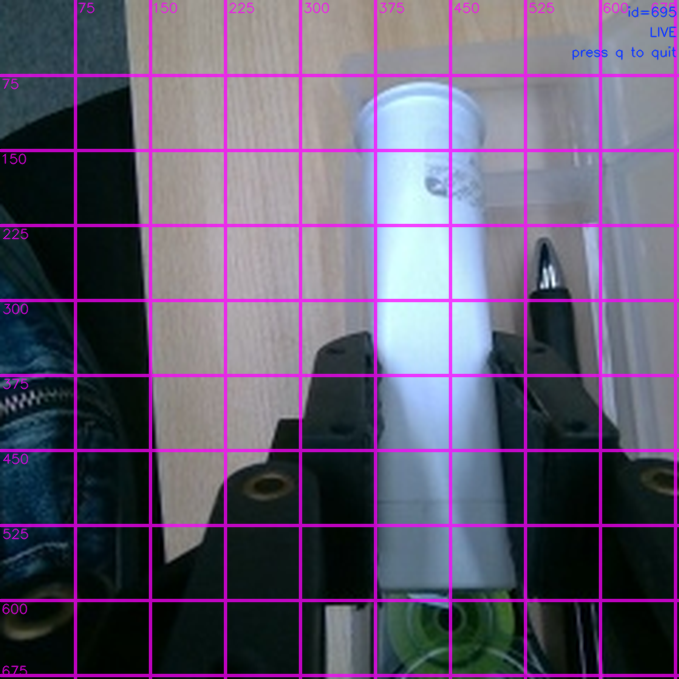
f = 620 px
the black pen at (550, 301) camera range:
17.0 centimetres
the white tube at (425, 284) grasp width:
1.9 centimetres
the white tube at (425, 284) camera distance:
10.2 centimetres
